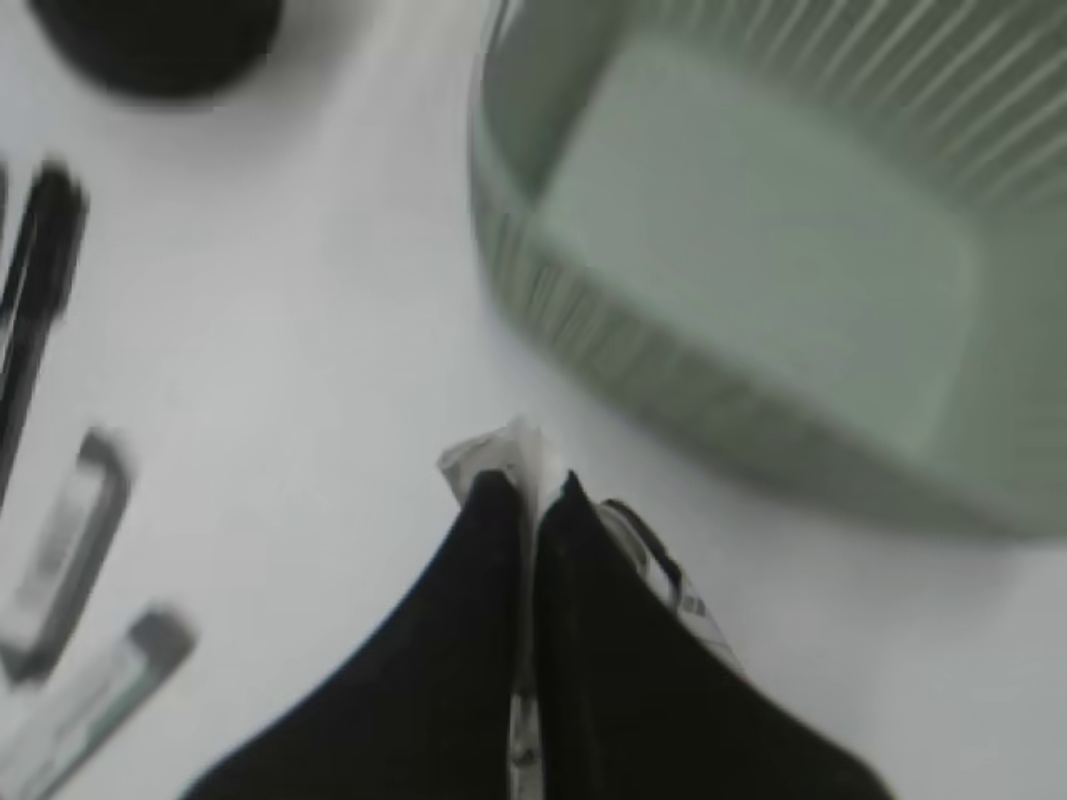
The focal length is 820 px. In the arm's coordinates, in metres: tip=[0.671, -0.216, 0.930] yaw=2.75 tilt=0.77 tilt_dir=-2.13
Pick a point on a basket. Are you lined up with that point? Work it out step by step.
Basket: at (776, 217)
Going straight down, the gripper lands at: (446, 600)
Offset right in the image ≈ 0.125 m
Offset up in the image ≈ 0.145 m
Image right, in the arm's axes = (cos(yaw), sin(yaw)) = (cos(2.75), sin(2.75)) = (-0.924, 0.382)
Image up, in the arm's axes = (-sin(yaw), cos(yaw)) = (-0.382, -0.924)
Move = offset right * image right + offset up * image up = 0.125 * (-0.924, 0.382) + 0.145 * (-0.382, -0.924) = (-0.171, -0.086) m
Goal = tip + move = (0.671, -0.216) + (-0.171, -0.086) = (0.500, -0.302) m
Length of the move = sqrt((-0.171)^2 + (-0.086)^2) = 0.191 m
Lined up (within 0.02 m)? 0.191 >= 0.02, so no
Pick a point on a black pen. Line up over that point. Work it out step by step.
Black pen: at (54, 220)
Going straight down, the gripper lands at: (446, 600)
Offset right in the image ≈ -0.126 m
Offset up in the image ≈ 0.114 m
Image right, in the arm's axes = (cos(yaw), sin(yaw)) = (cos(2.75), sin(2.75)) = (-0.924, 0.382)
Image up, in the arm's axes = (-sin(yaw), cos(yaw)) = (-0.382, -0.924)
Move = offset right * image right + offset up * image up = -0.126 * (-0.924, 0.382) + 0.114 * (-0.382, -0.924) = (0.073, -0.153) m
Goal = tip + move = (0.671, -0.216) + (0.073, -0.153) = (0.744, -0.369) m
Length of the move = sqrt(0.073^2 + (-0.153)^2) = 0.170 m
Lined up already (within 0.02 m)? 0.170 >= 0.02, so no
